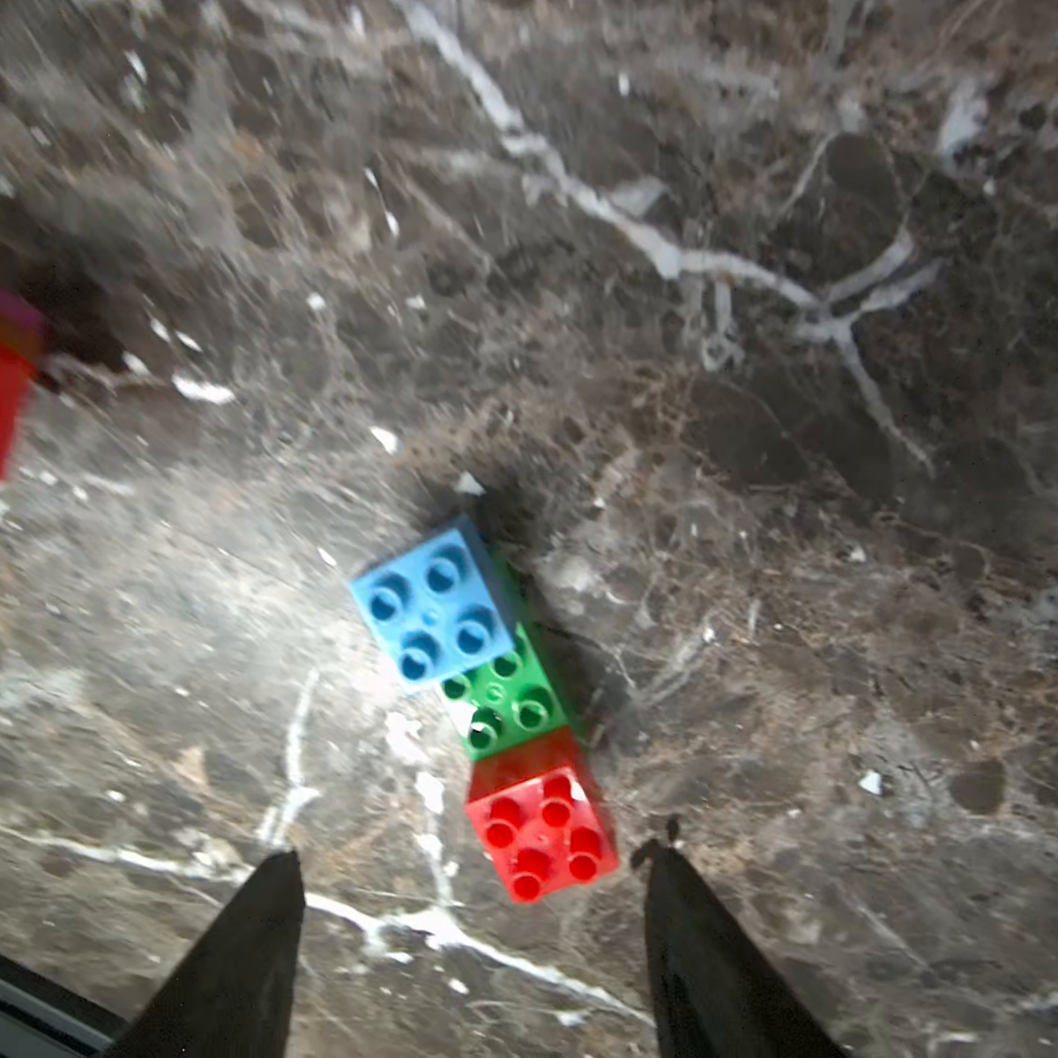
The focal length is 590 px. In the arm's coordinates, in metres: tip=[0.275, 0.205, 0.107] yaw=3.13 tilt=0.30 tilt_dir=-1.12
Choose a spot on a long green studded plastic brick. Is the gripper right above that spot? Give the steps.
Long green studded plastic brick: at (506, 700)
Where the gripper would land: (502, 681)
Offset right in the picture ≈ 0.001 m
Offset up in the picture ≈ -0.006 m
Picture right, in the arm's axes = (cos(yaw), sin(yaw)) = (cos(3.13), sin(3.13)) = (-1.000, 0.012)
Picture up, in the arm's axes = (-sin(yaw), cos(yaw)) = (-0.012, -1.000)
Move = offset right · picture right + offset up · picture up = 0.001 · (-1.000, 0.012) + (-0.006) · (-0.012, -1.000) = (-0.001, 0.006) m
Goal = tip + move = (0.275, 0.205) + (-0.001, 0.006) = (0.274, 0.211) m
Distance to move = √((-0.001)² + 0.006²) = 0.006 m
Lined up (within 0.02 m)? 0.006 < 0.02, so yes
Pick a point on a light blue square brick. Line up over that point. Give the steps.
Light blue square brick: at (435, 604)
Where the gripper would land: (502, 681)
Offset right in the picture ≈ -0.015 m
Offset up in the picture ≈ 0.026 m
Picture right, in the arm's axes = (cos(yaw), sin(yaw)) = (cos(3.13), sin(3.13)) = (-1.000, 0.012)
Picture up, in the arm's axes = (-sin(yaw), cos(yaw)) = (-0.012, -1.000)
Move = offset right · picture right + offset up · picture up = -0.015 · (-1.000, 0.012) + 0.026 · (-0.012, -1.000) = (0.015, -0.026) m
Goal = tip + move = (0.275, 0.205) + (0.015, -0.026) = (0.290, 0.179) m
Distance to move = √(0.015² + (-0.026)²) = 0.030 m
Lined up before the move (within 0.02 m)? 0.030 ≥ 0.02, so no
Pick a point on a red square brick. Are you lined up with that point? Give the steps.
Red square brick: at (545, 838)
Where the gripper would land: (502, 681)
Offset right in the picture ≈ 0.013 m
Offset up in the picture ≈ -0.034 m
Picture right, in the arm's axes = (cos(yaw), sin(yaw)) = (cos(3.13), sin(3.13)) = (-1.000, 0.012)
Picture up, in the arm's axes = (-sin(yaw), cos(yaw)) = (-0.012, -1.000)
Move = offset right · picture right + offset up · picture up = 0.013 · (-1.000, 0.012) + (-0.034) · (-0.012, -1.000) = (-0.013, 0.034) m
Goal = tip + move = (0.275, 0.205) + (-0.013, 0.034) = (0.262, 0.239) m
Distance to move = √((-0.013)² + 0.034²) = 0.036 m
Lined up (within 0.02 m)? 0.036 ≥ 0.02, so no
